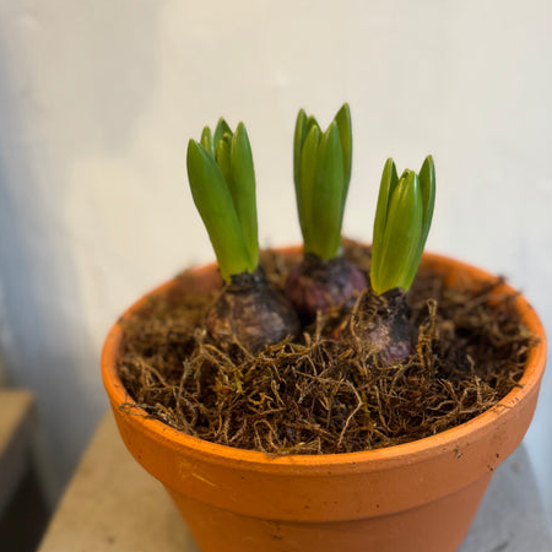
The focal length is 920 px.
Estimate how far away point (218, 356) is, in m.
0.45
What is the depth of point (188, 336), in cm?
48.1
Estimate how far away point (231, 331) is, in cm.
45.6
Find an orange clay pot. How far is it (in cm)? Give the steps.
Location: (330, 492)
Endpoints: (176, 503), (514, 448)
Apparent span = sqrt((514 - 176)^2 + (503 - 448)^2) = 342 px
Actual span ≈ 15.7 cm
Depth = focal length * actual span / apparent span = 920 * 15.7 / 342 = 42.2 cm
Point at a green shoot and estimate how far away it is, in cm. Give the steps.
Location: (226, 195)
Endpoints: (218, 120), (239, 274)
Apparent span = sqrt((239 - 218)^2 + (274 - 120)^2) = 155 px
Actual span ≈ 7.3 cm
Depth = focal length * actual span / apparent span = 920 * 7.3 / 155 = 43.3 cm
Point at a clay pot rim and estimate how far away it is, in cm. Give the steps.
Location: (333, 460)
Endpoints: (123, 416), (542, 372)
Apparent span = sqrt((542 - 123)^2 + (416 - 372)^2) = 421 px
Actual span ≈ 18.6 cm
Depth = focal length * actual span / apparent span = 920 * 18.6 / 421 = 40.6 cm
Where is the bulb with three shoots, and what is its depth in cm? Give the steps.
Location: (236, 241)
Endpoints: (221, 118), (258, 348)
Apparent span = sqrt((258 - 221)^2 + (348 - 118)^2) = 233 px
Actual span ≈ 11.4 cm
Depth = focal length * actual span / apparent span = 920 * 11.4 / 233 = 45.0 cm
